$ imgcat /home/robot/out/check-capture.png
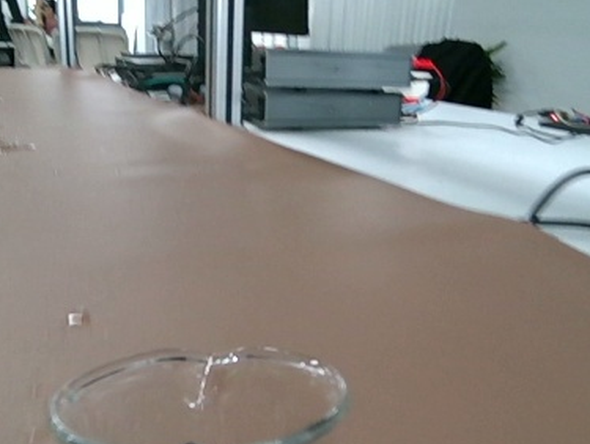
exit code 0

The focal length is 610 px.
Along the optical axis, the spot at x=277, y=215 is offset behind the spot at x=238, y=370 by 34 centimeters.
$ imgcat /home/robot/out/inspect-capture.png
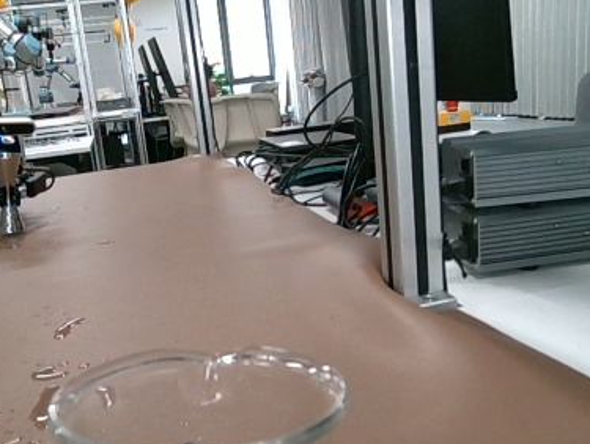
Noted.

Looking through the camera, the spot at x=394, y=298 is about 53 centimeters away.
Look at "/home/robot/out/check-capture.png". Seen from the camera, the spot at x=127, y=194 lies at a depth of 53 centimeters.
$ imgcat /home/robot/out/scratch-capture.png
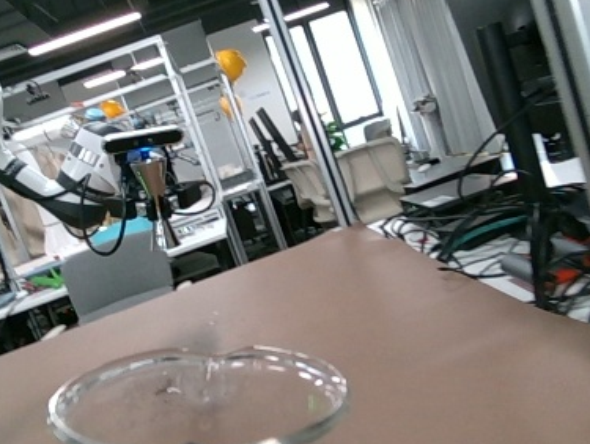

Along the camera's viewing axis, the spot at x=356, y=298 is 94 centimeters out.
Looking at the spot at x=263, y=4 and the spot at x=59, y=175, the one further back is the spot at x=263, y=4.
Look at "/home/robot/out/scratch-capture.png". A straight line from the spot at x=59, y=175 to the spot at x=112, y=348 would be 48 centimeters long.
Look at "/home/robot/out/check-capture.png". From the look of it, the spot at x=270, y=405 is 15 centimeters from the camera.
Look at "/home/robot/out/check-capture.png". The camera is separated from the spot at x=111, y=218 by 46 centimeters.
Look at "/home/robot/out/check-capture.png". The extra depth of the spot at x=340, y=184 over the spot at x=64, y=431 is 49 centimeters.
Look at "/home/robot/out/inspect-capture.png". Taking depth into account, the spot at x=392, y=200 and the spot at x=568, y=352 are 17 centimeters apart.
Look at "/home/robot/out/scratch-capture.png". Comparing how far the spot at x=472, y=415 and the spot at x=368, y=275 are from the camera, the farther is the spot at x=368, y=275.
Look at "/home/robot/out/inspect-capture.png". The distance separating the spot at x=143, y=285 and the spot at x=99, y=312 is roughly 7 centimeters.
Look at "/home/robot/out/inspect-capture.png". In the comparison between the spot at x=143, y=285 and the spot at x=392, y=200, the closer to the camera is the spot at x=392, y=200.
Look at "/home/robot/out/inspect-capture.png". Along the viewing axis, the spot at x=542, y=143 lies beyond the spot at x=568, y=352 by 15 centimeters.
